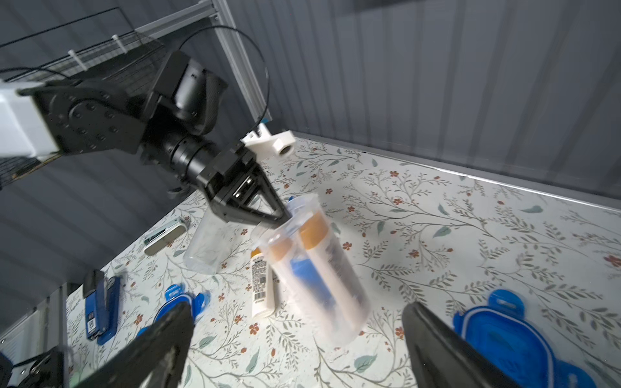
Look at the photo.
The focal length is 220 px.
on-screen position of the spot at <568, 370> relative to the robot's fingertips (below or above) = below
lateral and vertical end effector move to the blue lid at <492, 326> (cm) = right by 23.5 / down by 17.2
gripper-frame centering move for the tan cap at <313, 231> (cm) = right by 1.1 / down by 3.8
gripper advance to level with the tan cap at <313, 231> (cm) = 10.9
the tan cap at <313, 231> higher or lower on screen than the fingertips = higher
